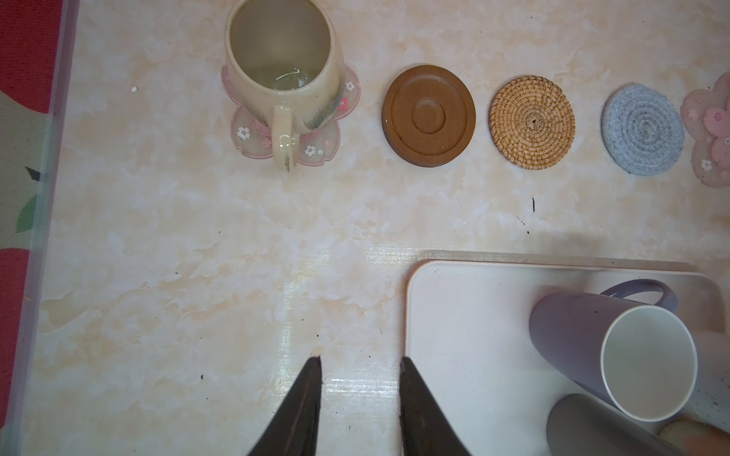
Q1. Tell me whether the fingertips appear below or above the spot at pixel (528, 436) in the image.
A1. The fingertips appear above the spot at pixel (528, 436) in the image.

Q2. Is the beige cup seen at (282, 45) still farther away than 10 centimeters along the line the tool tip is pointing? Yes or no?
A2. Yes.

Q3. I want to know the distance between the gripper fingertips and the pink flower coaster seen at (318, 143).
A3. I'd put it at 24.4 centimeters.

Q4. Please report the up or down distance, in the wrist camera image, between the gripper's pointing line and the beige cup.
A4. Nudge it 12.2 centimeters up.

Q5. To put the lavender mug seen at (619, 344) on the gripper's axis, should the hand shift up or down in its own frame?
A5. It's down in the gripper's frame.

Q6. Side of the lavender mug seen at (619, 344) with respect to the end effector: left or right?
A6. The answer is right.

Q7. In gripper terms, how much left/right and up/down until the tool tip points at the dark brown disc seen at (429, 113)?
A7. Roughly 8.6 centimeters right and 6.2 centimeters up.

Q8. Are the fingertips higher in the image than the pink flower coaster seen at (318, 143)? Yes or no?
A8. No.

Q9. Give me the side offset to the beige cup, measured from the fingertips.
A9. Best guess: 7.2 centimeters left.

